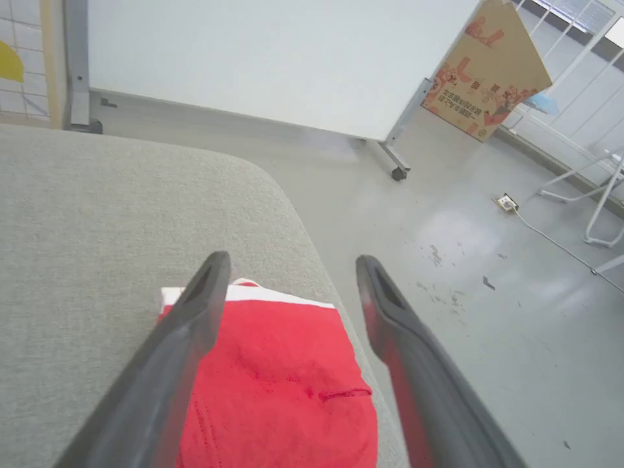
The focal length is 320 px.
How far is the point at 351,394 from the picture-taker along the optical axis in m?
0.222

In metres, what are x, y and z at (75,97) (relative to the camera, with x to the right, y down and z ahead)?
(-0.599, -0.349, 0.748)

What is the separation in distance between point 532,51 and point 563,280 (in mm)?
1303

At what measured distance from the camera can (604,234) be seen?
201.7cm

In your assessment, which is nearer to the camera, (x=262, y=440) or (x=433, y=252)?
(x=262, y=440)

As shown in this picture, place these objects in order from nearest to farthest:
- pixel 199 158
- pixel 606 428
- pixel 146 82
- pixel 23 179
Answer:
pixel 23 179 < pixel 199 158 < pixel 146 82 < pixel 606 428

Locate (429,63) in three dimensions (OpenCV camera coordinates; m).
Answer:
(0.410, -0.596, 1.153)

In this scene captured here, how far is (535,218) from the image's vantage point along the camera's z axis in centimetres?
179.5

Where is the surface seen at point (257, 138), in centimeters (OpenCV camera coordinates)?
(-20.5, -36.1, 120.2)

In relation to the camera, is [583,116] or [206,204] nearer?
[206,204]

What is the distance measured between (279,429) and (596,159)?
3.010m

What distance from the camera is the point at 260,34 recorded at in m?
0.858

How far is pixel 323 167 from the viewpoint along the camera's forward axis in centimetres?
126.1

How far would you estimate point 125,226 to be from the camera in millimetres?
257

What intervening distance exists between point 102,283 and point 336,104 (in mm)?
1071

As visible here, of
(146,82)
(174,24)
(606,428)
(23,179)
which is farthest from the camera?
(606,428)

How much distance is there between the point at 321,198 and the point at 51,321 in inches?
39.04

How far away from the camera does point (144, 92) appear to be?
854 millimetres

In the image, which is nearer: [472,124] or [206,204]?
[206,204]

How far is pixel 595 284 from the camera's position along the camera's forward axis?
1560 mm

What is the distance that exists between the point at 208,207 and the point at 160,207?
0.164 ft

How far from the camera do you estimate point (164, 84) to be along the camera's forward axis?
33.80 inches

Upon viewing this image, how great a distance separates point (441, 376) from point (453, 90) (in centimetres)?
244.9
